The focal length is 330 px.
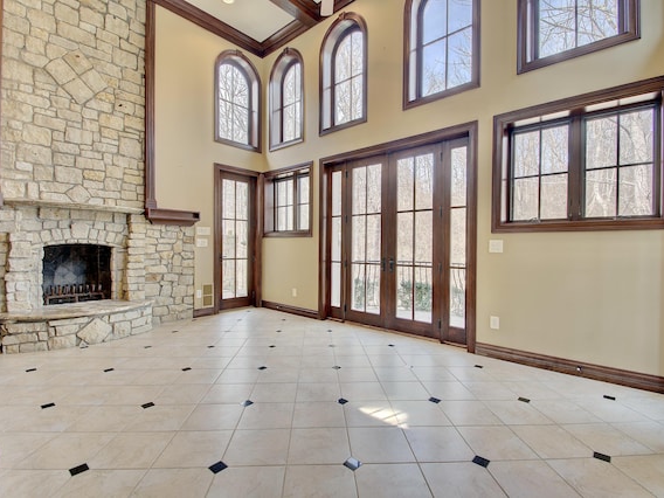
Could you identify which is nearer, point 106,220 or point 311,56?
point 106,220

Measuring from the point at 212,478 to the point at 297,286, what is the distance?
400 cm

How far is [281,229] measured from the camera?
6164 millimetres

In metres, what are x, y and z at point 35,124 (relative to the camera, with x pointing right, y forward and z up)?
(-3.64, 4.07, 1.53)

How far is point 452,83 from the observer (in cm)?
403

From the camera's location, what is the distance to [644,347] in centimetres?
283

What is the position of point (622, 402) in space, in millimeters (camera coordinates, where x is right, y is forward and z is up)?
(2284, 2604, -1210)

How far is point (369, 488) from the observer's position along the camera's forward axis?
5.57 feet

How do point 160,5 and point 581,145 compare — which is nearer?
point 581,145

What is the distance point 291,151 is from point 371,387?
431cm

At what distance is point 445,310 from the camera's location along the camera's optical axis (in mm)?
4121

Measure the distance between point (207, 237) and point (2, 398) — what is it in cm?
330

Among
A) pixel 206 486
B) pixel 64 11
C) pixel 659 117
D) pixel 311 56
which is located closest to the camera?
pixel 206 486

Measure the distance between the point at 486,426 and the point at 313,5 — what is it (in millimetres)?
5710

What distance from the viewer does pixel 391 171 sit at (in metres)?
4.67

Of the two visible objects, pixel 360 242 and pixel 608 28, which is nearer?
pixel 608 28

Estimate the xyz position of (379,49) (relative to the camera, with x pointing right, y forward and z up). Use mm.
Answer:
(658, 4610, 2774)

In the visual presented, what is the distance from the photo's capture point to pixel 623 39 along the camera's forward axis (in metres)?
2.87

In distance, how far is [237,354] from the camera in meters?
3.69

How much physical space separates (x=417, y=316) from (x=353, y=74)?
3.70m

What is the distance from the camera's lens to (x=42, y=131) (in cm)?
412

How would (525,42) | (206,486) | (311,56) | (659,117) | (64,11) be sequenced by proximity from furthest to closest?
(311,56) > (64,11) > (525,42) > (659,117) > (206,486)

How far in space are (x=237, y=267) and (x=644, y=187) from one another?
559 cm
